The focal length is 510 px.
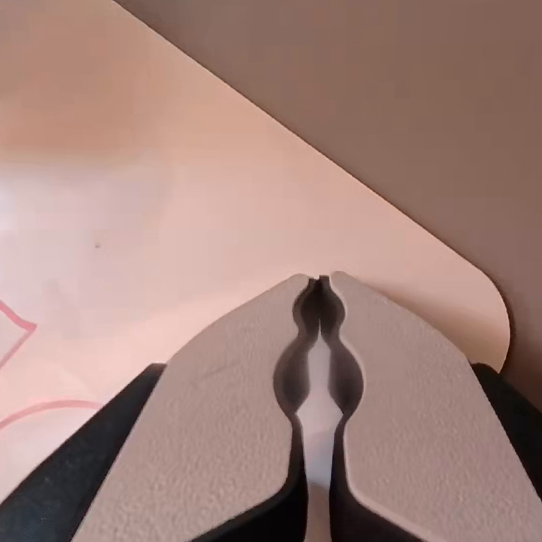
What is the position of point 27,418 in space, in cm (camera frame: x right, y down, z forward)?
(-7.6, 4.8, 16.8)

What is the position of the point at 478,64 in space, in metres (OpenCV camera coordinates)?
(0.062, -0.060, 0.152)

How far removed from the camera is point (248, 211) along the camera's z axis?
16.3 centimetres

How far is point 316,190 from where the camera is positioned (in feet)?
0.52

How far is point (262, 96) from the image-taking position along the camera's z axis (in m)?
0.17

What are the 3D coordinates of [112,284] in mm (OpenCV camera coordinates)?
(-50, 6, 171)

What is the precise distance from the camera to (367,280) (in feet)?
0.48

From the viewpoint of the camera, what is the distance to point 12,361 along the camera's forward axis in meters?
0.18

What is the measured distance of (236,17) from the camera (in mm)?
182

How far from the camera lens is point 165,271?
16.7cm

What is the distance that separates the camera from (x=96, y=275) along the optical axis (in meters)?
0.17

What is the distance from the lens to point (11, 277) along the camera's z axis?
18.4 cm
